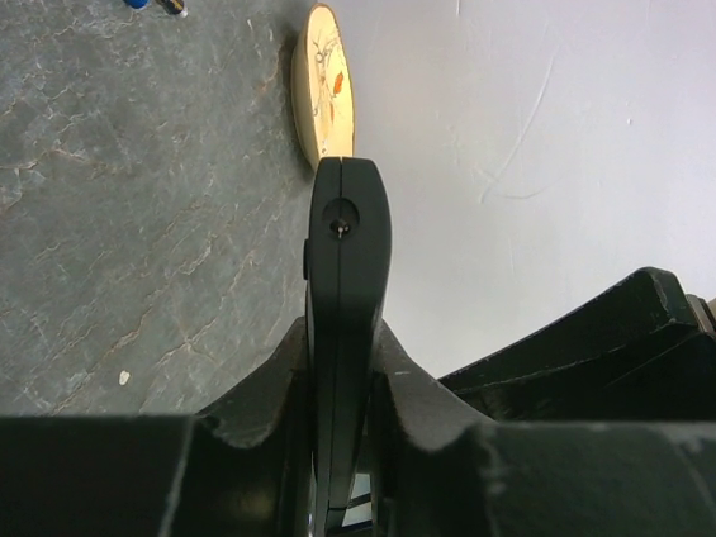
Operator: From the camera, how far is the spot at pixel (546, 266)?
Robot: 27.5 in.
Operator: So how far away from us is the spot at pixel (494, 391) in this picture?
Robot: 6.6 in.
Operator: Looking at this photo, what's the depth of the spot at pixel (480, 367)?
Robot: 6.8 in.
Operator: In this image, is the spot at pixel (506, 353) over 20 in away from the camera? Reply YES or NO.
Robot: NO.
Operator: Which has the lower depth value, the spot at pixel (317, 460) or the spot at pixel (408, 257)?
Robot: The spot at pixel (317, 460).
